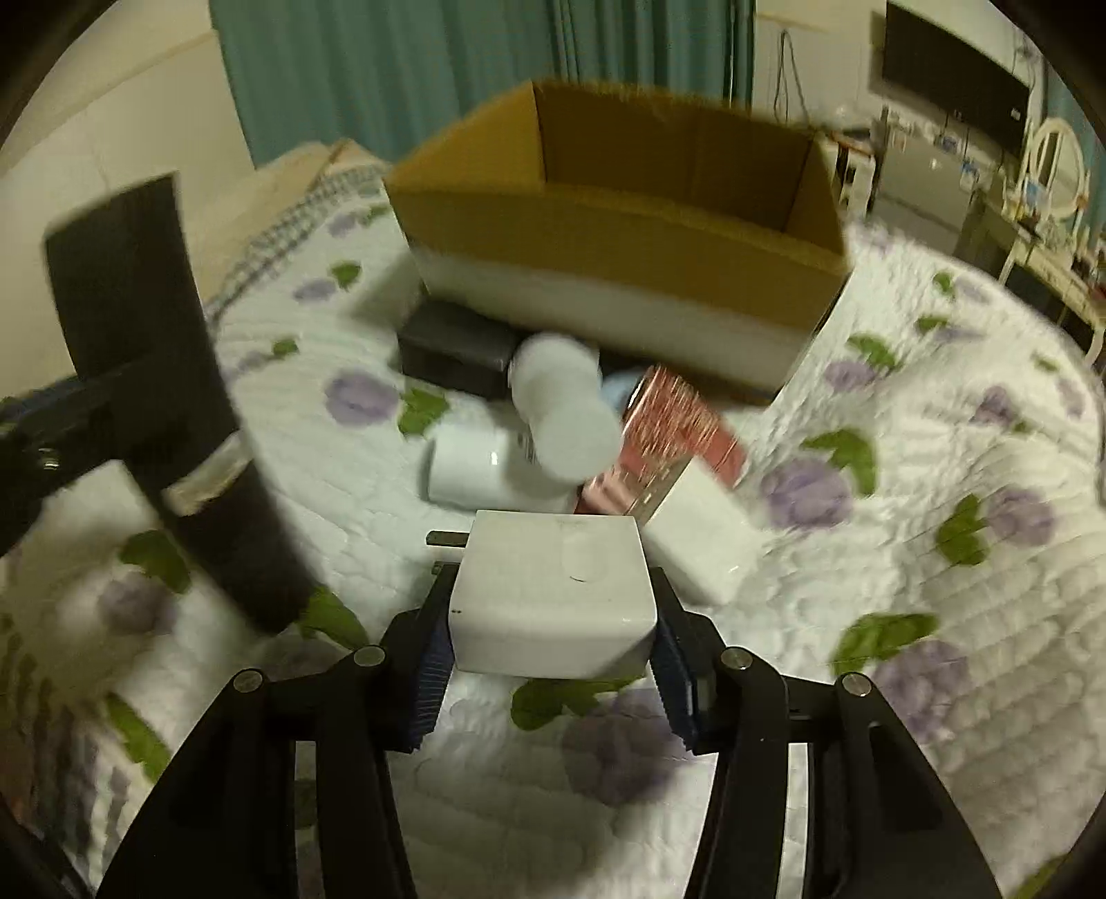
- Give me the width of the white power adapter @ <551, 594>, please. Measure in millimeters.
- 49 millimeters
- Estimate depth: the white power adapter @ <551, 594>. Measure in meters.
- 0.099 meters
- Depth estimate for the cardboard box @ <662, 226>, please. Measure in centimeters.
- 14.4 centimeters
